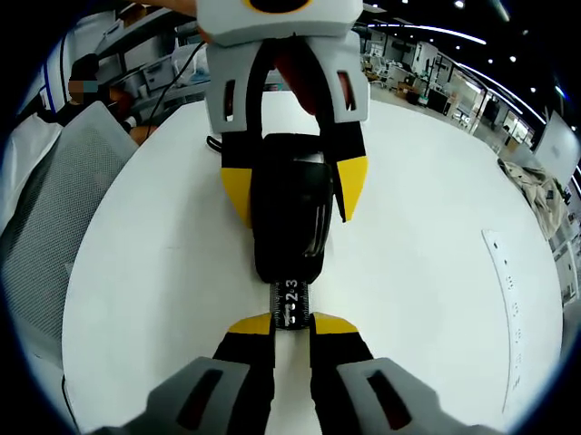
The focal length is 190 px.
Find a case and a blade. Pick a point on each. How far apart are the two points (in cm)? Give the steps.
Case: pixel (288, 212), depth: about 9.8 cm
Blade: pixel (292, 304), depth: about 11.4 cm
Offset across the image: about 5.7 cm
Depth offset = 11.4 - 9.8 = 1.6 cm
Total distance = sqrt(offset across the image^2 + depth offset^2) = sqrt(5.7^2 + 1.6^2) = 5.9 cm
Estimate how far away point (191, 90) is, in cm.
71.3
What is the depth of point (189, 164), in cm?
22.5
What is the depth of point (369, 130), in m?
0.298
